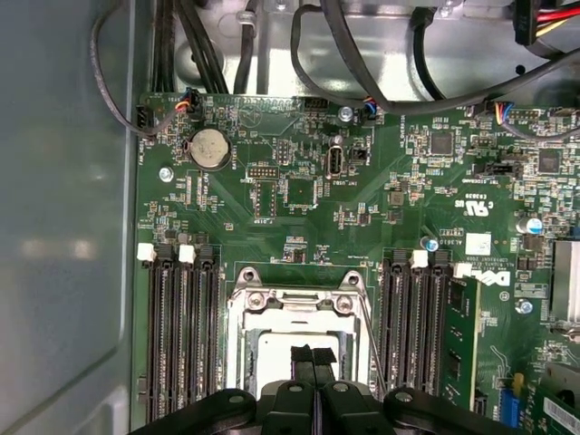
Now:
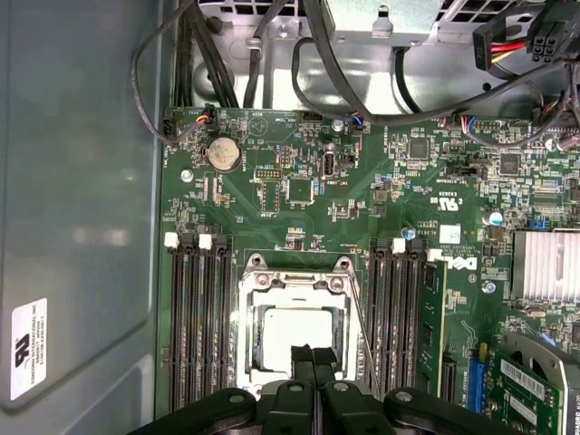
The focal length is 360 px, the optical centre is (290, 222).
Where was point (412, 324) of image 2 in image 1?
[434, 351]
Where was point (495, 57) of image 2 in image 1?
[540, 29]
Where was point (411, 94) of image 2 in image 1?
[433, 78]
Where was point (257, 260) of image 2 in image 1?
[250, 275]
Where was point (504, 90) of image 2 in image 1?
[545, 72]
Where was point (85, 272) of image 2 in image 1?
[22, 301]
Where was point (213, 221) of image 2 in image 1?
[197, 229]
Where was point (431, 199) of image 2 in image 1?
[456, 203]
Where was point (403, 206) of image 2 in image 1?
[423, 210]
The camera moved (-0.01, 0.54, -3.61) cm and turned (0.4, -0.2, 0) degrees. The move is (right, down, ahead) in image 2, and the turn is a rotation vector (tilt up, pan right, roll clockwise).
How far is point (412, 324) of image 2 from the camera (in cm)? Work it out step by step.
In image 1: (434, 351)
Lens distortion: small
With the camera's turn undone = (434, 351) rotated by (-0.4, 0.2, 0) degrees = (436, 354)
Shift in y = 354 − 324 = 30 px
Pixels from centre = 354 − 222 = 132 px
Depth = (focal length × move down − pixels from centre × move ahead) / shift = (360 × 0.54 − 132 × (-3.61)) / 30 = (194.4 − (-476.52)) / 30 = 670.92 / 30 = 22.4 cm
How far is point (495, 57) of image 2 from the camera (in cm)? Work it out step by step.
In image 1: (540, 29)
Lens distortion: small
With the camera's turn undone = (540, 29) rotated by (-0.4, 0.2, 0) degrees = (541, 32)
Shift in x = 541 − 495 = 46 px
Pixels from centre = 541 − 290 = 251 px
Depth = (focal length × move right − pixels from centre × move ahead) / shift = (360 × (-0.01) − 251 × (-3.61)) / 46 = (-3.6 − (-906.11)) / 46 = 902.51 / 46 = 19.6 cm
